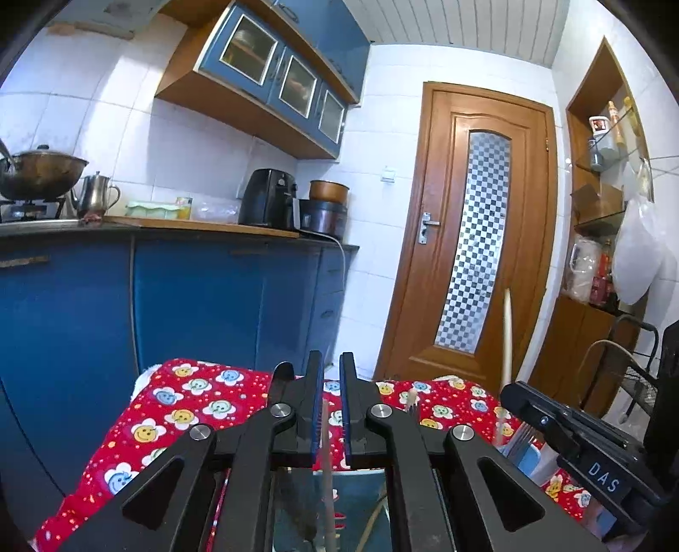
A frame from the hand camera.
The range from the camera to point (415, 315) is 4.7 ft.
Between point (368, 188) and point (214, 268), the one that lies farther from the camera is point (368, 188).
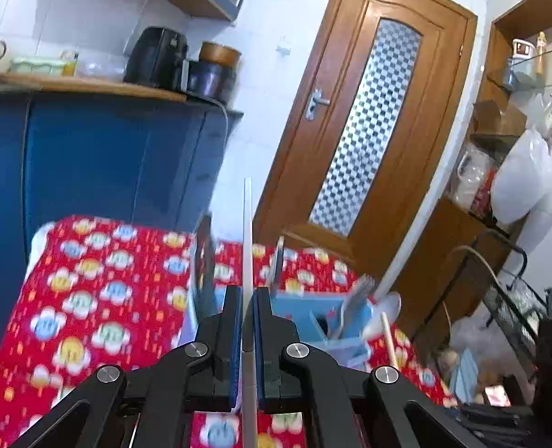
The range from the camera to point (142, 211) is 3.3 ft.
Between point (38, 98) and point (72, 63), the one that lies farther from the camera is point (72, 63).
